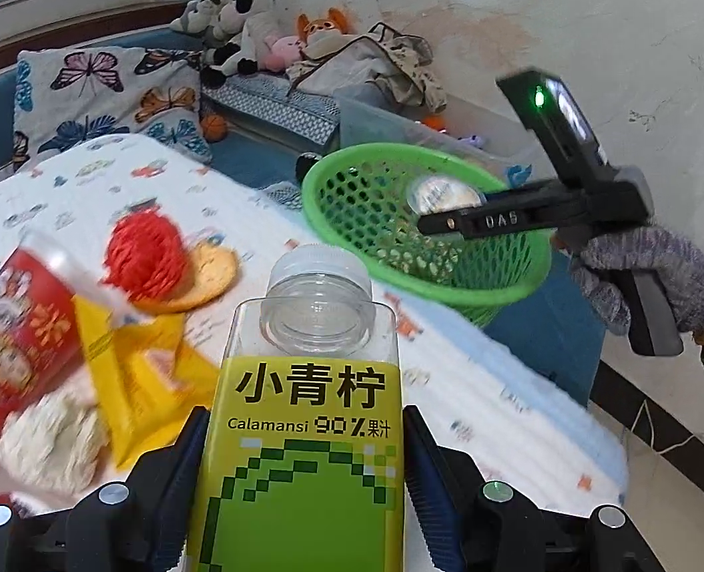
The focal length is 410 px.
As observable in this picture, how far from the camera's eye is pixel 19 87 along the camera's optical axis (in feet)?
2.456

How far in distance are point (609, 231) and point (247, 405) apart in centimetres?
24.5

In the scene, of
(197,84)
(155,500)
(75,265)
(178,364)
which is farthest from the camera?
(197,84)

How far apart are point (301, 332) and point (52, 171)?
0.490 metres

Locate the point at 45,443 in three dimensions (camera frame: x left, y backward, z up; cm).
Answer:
(13.4, -13.4, -6.9)

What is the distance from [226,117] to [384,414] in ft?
4.442

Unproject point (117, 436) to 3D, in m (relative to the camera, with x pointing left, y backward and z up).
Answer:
(0.114, -0.167, -0.073)

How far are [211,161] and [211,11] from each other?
583 millimetres

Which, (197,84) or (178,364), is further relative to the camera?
(197,84)

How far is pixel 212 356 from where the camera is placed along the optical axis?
24.8cm

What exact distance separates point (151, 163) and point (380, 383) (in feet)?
1.433

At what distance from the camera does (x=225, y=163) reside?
107.5 cm

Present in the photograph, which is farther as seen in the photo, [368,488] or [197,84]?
[197,84]

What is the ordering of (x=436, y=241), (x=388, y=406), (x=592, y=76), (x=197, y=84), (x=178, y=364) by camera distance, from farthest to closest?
1. (x=197, y=84)
2. (x=592, y=76)
3. (x=436, y=241)
4. (x=178, y=364)
5. (x=388, y=406)

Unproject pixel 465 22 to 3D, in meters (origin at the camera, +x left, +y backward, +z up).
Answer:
(-0.305, -0.859, 0.665)

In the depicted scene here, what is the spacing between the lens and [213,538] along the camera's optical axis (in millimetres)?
74

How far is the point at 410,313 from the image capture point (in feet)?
0.990

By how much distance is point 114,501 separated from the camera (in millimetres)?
63

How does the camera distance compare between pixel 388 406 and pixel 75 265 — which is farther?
pixel 75 265

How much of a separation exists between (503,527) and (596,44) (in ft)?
3.339

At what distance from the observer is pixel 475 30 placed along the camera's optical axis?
85.6cm

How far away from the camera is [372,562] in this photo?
7.5 centimetres

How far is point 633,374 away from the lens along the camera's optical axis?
973 mm
